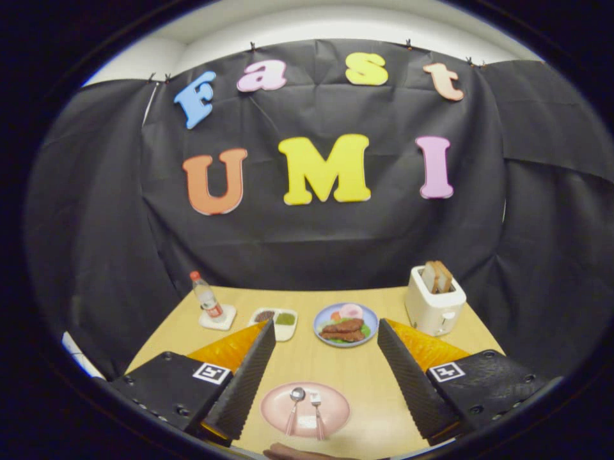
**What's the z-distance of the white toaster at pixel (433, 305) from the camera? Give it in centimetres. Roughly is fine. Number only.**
42

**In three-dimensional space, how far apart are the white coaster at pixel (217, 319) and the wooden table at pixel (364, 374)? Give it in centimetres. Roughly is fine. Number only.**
51

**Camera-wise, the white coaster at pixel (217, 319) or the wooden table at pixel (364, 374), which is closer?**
wooden table

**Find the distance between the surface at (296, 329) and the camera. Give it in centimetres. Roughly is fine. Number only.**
60

